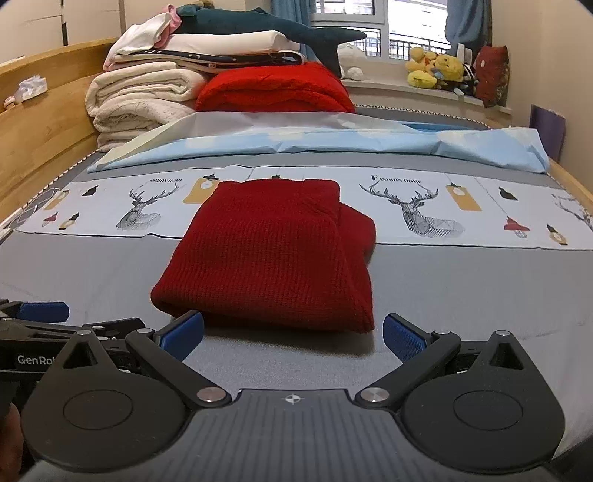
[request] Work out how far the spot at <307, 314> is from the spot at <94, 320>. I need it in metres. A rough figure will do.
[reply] 0.33
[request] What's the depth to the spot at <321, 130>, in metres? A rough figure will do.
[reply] 0.89
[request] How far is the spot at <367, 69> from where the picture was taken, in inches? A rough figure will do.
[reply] 52
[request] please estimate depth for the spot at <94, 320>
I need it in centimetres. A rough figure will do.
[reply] 34
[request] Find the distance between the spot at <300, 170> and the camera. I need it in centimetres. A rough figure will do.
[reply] 69
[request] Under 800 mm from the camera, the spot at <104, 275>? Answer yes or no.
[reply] Yes.
